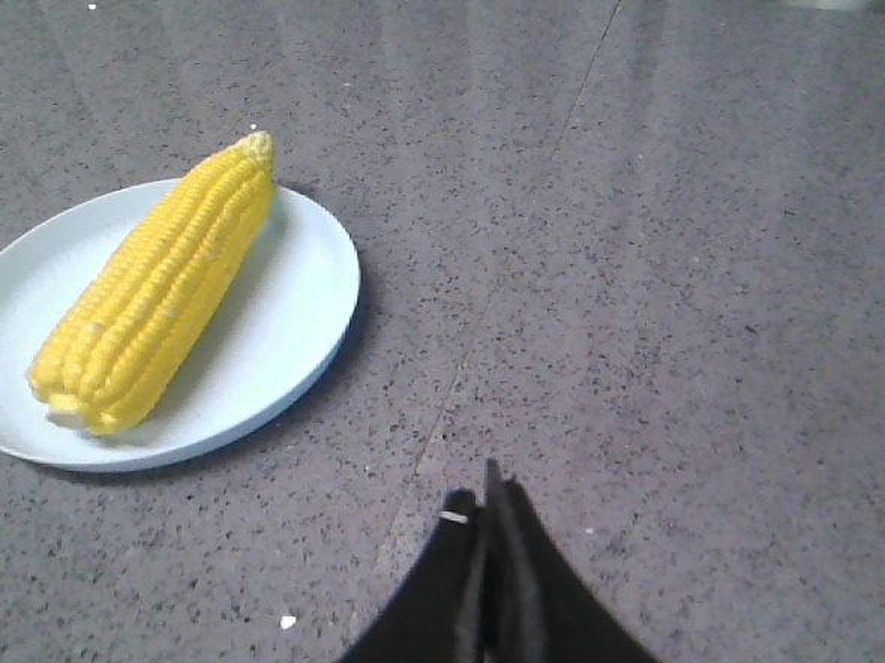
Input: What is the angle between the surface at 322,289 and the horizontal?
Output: about 28 degrees
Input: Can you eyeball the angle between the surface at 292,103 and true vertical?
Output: about 90 degrees
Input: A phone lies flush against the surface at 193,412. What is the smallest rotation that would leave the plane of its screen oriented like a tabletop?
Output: about 5 degrees
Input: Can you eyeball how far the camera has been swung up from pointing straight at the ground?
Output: about 44 degrees
